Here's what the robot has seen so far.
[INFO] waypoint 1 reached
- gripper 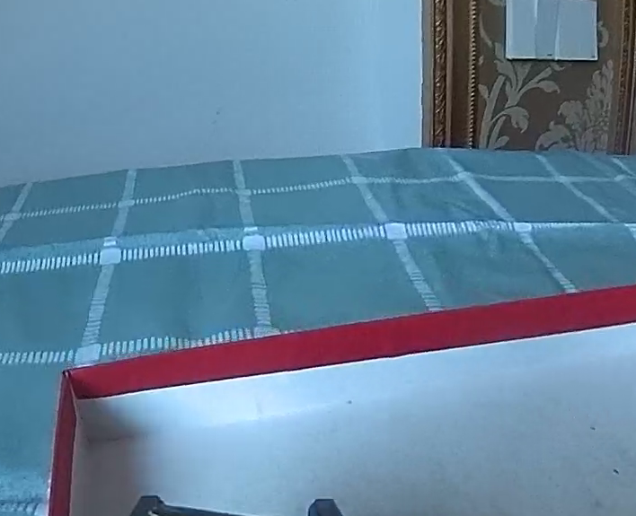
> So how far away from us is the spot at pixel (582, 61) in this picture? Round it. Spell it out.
eighty-nine centimetres
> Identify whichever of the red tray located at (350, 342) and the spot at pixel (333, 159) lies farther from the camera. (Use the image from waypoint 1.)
the spot at pixel (333, 159)
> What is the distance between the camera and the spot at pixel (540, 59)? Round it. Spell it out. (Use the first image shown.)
eighty-six centimetres
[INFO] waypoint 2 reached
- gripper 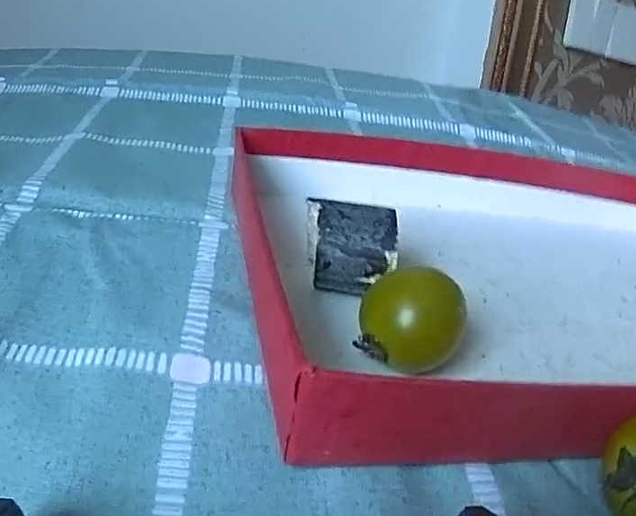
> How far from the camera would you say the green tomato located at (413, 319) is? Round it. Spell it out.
twenty-one centimetres
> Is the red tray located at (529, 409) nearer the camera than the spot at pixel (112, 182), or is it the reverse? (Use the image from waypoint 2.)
the red tray located at (529, 409)
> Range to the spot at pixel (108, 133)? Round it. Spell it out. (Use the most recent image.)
forty centimetres
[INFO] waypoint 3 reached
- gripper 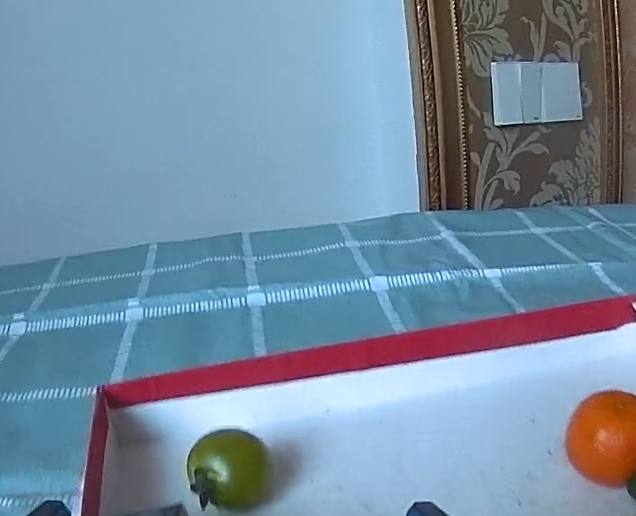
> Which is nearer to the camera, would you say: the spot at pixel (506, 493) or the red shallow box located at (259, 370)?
the spot at pixel (506, 493)
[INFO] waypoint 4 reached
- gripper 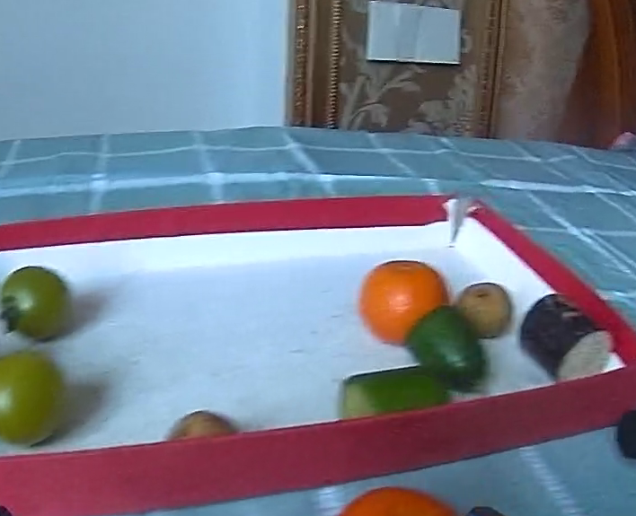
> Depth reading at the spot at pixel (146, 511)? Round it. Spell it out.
twenty centimetres
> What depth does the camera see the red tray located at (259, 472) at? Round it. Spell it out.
twenty-one centimetres
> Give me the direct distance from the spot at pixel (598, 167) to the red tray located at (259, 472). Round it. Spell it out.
sixty-four centimetres
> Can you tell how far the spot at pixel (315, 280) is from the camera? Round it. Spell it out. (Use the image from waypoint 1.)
thirty-eight centimetres
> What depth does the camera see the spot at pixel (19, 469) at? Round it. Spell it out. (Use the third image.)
thirty centimetres
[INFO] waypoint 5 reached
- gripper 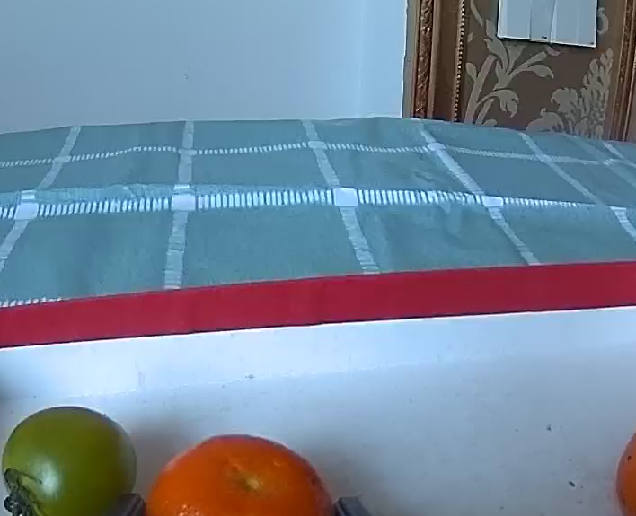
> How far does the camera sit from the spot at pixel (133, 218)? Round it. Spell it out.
thirty-five centimetres
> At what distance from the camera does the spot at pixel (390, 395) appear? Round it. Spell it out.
twenty-two centimetres
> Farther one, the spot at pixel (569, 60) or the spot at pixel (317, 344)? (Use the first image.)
the spot at pixel (569, 60)
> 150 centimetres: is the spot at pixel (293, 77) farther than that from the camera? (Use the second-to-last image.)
nope
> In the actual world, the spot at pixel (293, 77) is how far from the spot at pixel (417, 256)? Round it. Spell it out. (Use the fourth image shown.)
fifty-five centimetres
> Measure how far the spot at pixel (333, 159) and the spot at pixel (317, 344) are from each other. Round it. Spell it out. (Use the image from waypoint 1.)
thirty-three centimetres
